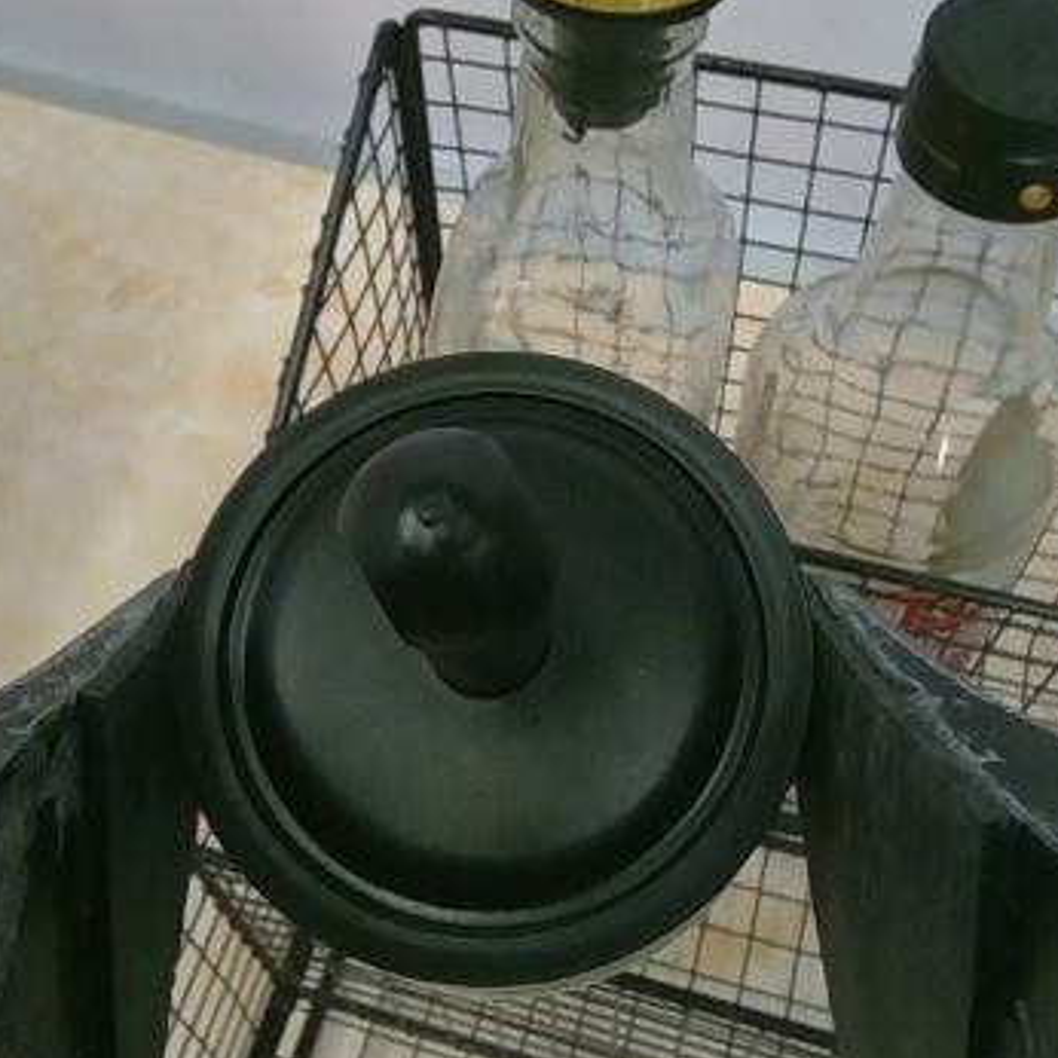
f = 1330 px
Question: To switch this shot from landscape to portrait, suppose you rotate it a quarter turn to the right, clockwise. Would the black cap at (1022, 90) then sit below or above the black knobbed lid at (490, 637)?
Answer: below

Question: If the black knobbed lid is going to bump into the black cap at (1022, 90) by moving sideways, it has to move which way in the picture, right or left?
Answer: right

